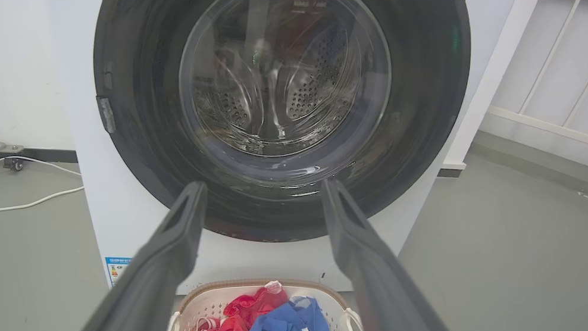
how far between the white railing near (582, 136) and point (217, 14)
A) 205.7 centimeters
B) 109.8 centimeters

A

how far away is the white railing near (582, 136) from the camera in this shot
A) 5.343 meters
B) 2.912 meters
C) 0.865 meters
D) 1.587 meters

D

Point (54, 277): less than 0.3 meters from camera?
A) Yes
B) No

B

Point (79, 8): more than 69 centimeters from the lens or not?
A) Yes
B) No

B

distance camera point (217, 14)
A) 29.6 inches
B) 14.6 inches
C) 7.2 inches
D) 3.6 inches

B

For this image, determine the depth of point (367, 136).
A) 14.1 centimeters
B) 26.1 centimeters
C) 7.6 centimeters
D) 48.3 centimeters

D

